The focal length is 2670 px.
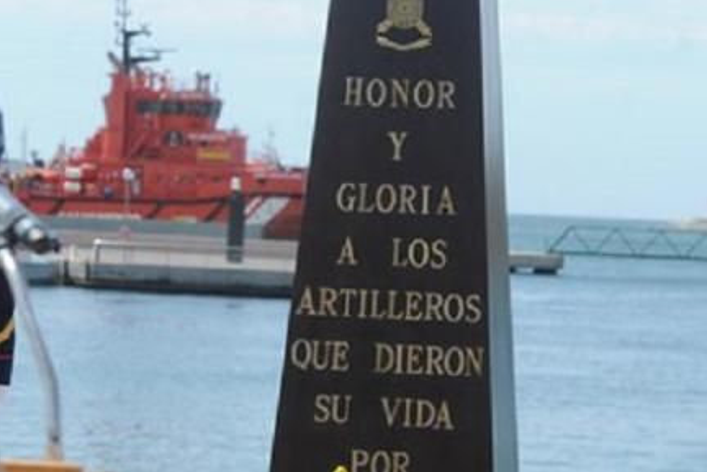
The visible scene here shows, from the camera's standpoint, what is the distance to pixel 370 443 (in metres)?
6.27

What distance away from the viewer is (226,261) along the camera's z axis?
2965 inches

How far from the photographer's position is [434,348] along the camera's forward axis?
20.5 ft

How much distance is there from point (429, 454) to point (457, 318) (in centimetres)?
32

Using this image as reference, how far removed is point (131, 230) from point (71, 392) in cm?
3602

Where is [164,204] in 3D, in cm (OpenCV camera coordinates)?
(-559, -94, 7886)

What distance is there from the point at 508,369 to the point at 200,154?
73.5 meters

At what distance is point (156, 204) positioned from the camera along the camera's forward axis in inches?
3117

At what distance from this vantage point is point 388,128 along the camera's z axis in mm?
6275

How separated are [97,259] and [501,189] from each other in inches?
2535

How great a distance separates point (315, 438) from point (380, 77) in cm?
86

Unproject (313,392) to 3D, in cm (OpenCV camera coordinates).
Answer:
(-9, 37, 630)

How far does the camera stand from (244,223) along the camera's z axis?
257 feet

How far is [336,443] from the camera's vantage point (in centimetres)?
629

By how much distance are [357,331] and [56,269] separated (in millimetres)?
64685

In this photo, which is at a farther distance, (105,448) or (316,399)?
(105,448)

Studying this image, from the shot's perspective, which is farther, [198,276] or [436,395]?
[198,276]

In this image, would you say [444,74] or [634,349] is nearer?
[444,74]

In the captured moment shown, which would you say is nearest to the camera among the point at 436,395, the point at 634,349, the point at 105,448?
the point at 436,395

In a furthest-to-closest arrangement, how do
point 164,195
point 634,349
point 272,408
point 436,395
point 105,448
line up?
point 164,195 > point 634,349 > point 272,408 > point 105,448 > point 436,395

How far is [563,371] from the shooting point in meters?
55.1

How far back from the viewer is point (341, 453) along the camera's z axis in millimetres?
6277

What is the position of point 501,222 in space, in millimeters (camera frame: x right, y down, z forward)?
(356, -33, 6418)
